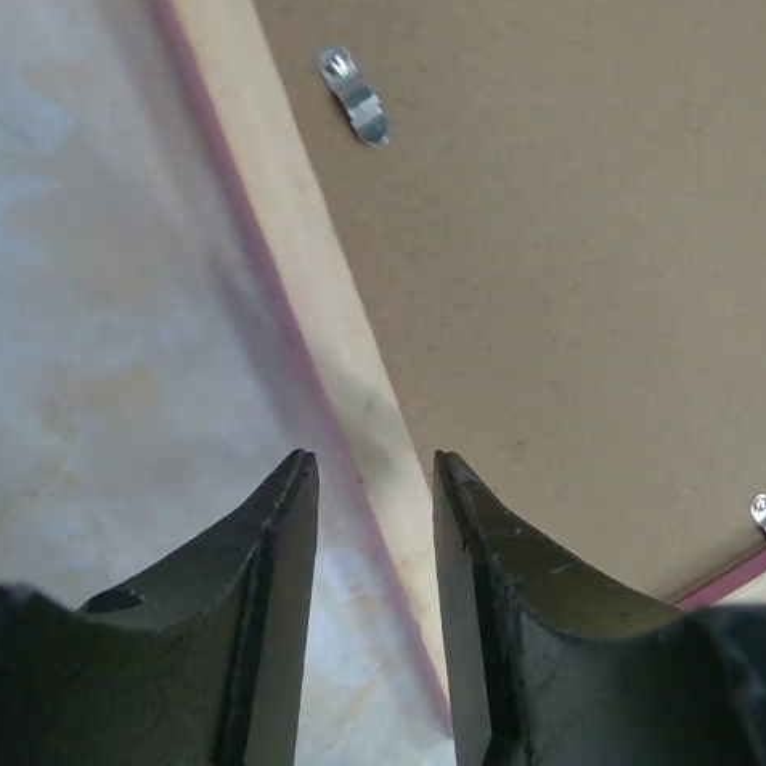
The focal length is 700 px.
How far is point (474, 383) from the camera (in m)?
0.184
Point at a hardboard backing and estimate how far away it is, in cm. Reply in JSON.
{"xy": [691, 219], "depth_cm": 19.5}
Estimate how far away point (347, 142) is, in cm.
16.2
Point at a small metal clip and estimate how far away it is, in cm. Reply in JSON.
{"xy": [350, 87], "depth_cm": 15.8}
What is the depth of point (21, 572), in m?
0.160
